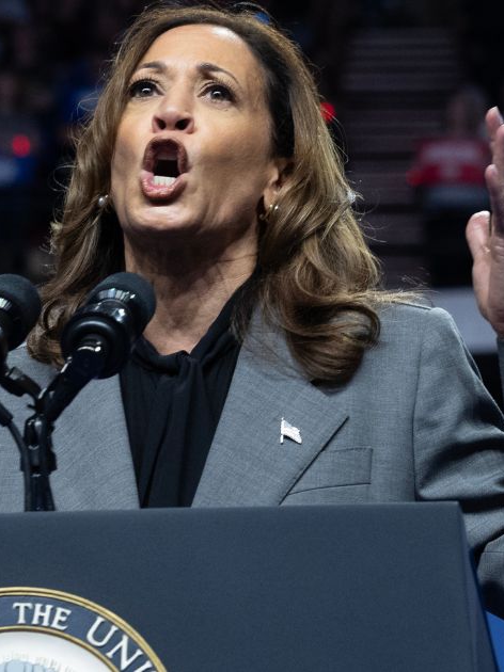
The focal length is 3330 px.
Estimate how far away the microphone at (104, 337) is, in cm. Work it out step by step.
Edges: (134, 273), (52, 420)
Actual span across the view ≈ 14.7 cm
Apparent span = √((134 - 52)² + (420 - 273)²) = 168 px
Depth = focal length · actual span / apparent span = 3330 · 14.7 / 168 = 291.4 cm
